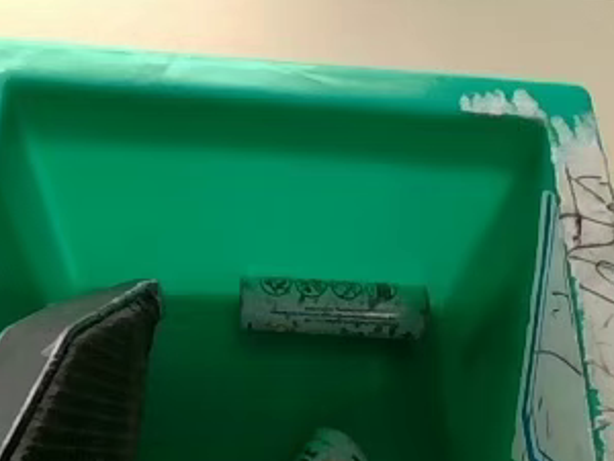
So is the spot at pixel (445, 226) further from the camera than 11 centimeters, would you say? True or false? -> True.
At what distance from the camera does the spot at pixel (58, 25) appear in cm? -> 29 centimeters.
What's the as-the-crow-flies distance from the spot at pixel (445, 226) to the spot at pixel (293, 316) in cm? -> 5 centimeters.
how far between the spot at pixel (58, 25) and the spot at pixel (328, 21)
Measure in cm. -> 10 centimeters.
